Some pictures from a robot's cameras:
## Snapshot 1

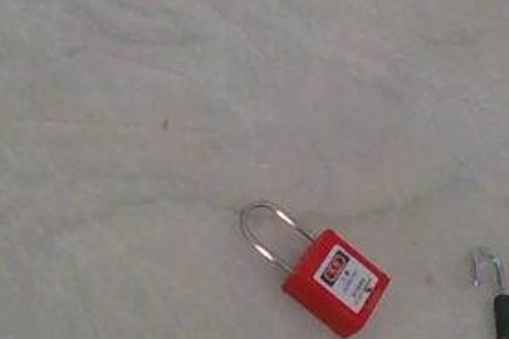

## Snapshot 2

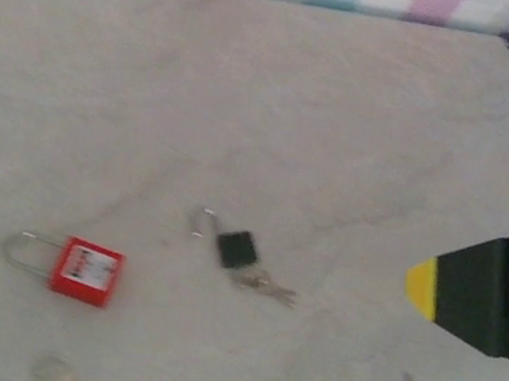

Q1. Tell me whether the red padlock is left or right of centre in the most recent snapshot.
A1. Left.

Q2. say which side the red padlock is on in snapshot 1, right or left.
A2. Right.

